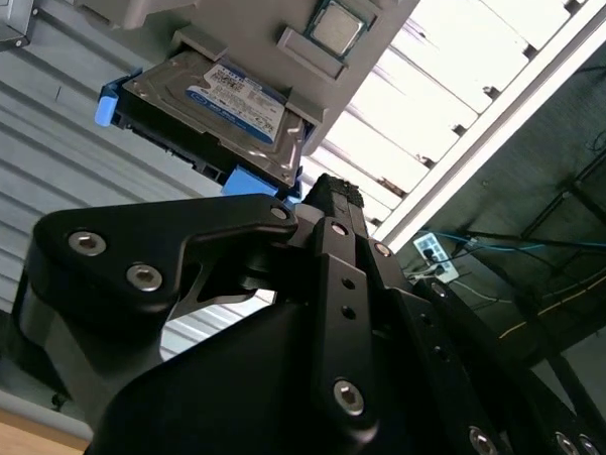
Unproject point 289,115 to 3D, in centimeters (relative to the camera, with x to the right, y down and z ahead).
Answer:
(-1.0, -8.6, 30.6)

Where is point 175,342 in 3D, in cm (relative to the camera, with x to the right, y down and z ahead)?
(-16.7, 15.2, 53.0)

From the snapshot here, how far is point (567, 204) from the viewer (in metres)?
1.29

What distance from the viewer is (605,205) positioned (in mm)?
1272

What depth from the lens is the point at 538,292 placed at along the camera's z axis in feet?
4.84

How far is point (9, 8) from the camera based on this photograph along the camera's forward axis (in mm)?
311

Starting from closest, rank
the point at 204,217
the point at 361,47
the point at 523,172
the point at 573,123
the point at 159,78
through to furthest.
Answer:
the point at 204,217 → the point at 159,78 → the point at 361,47 → the point at 573,123 → the point at 523,172

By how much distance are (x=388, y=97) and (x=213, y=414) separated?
0.33 metres

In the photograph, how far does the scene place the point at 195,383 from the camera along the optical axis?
61mm

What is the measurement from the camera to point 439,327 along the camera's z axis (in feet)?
0.30

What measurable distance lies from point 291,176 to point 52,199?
0.32 m

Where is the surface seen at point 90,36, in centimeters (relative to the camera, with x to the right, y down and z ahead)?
(-17.8, -15.9, 33.2)

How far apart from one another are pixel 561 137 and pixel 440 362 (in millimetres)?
1370

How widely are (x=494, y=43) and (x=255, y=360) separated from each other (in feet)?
1.12

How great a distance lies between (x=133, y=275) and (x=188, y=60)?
240 millimetres

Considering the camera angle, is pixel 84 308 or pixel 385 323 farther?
pixel 385 323

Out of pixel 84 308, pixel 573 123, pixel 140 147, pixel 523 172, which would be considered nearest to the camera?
pixel 84 308

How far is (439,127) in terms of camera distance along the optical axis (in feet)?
1.17

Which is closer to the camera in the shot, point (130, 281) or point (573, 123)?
point (130, 281)

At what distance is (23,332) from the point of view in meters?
0.08

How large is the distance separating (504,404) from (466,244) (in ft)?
4.55

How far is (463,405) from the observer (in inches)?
2.76

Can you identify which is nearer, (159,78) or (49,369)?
(49,369)
